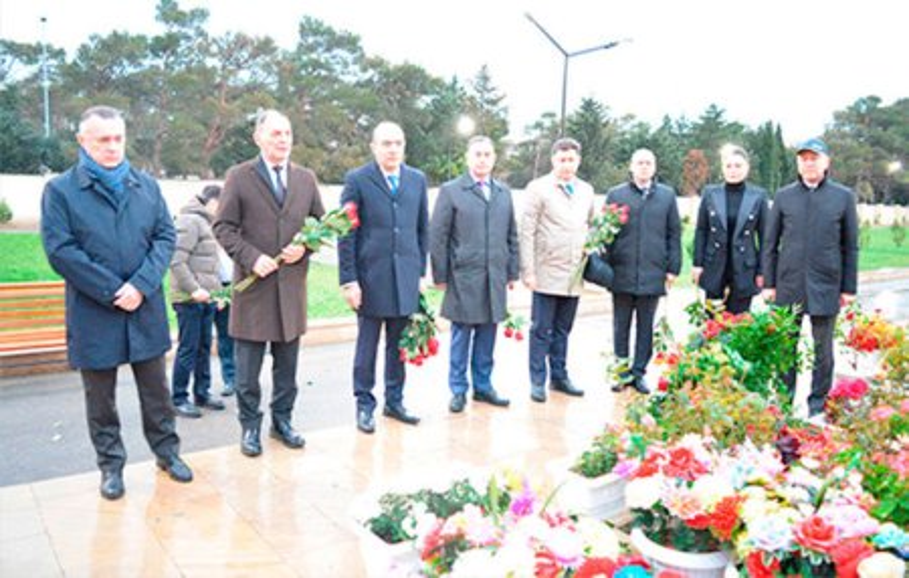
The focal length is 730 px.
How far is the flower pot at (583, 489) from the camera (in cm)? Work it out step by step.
Endpoints: (549, 467), (626, 485)
True size ≈ 30.3 cm
Apparent size = sqrt((626 - 549)^2 + (485 - 467)^2) = 79 px
Depth = focal length * true size / apparent size = 730 * 30.3 / 79 = 280.0 cm
